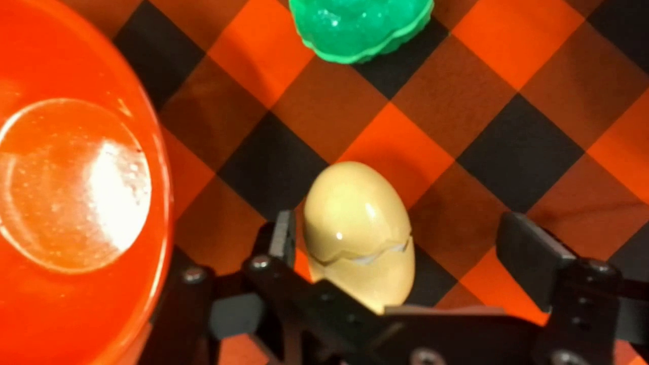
- what depth is the orange bowl at
Tell me briefly.
- It's about 16.3 centimeters away.
- Give the pixel coordinates of the yellow egg.
- <358, 212>
